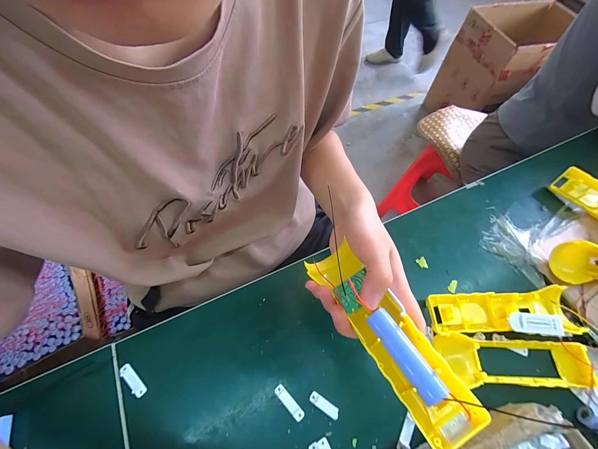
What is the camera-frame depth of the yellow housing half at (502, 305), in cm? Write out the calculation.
Edges: (431, 326), (584, 328)
True span across the view ~ 17.9 cm
Span in the image = sqrt((584 - 431)**2 + (328 - 326)**2) = 153 px
Focal length ~ 260 px
Distance from the camera = focal length * true span / span in the image = 260 * 17.9 / 153 = 30.4 cm
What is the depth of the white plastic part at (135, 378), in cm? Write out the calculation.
Edges: (122, 365), (142, 396)
True span across the view ~ 3.8 cm
Span in the image = sqrt((142 - 122)**2 + (396 - 365)**2) = 37 px
Distance from the camera = focal length * true span / span in the image = 260 * 3.8 / 37 = 26.7 cm
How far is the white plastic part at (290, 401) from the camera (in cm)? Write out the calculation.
Edges: (277, 386), (302, 419)
True span across the view ~ 4.3 cm
Span in the image = sqrt((302 - 277)**2 + (419 - 386)**2) = 41 px
Distance from the camera = focal length * true span / span in the image = 260 * 4.3 / 41 = 27.3 cm
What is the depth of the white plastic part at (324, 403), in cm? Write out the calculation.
Edges: (310, 394), (338, 416)
True span across the view ~ 3.6 cm
Span in the image = sqrt((338 - 310)**2 + (416 - 394)**2) = 36 px
Distance from the camera = focal length * true span / span in the image = 260 * 3.6 / 36 = 26.0 cm
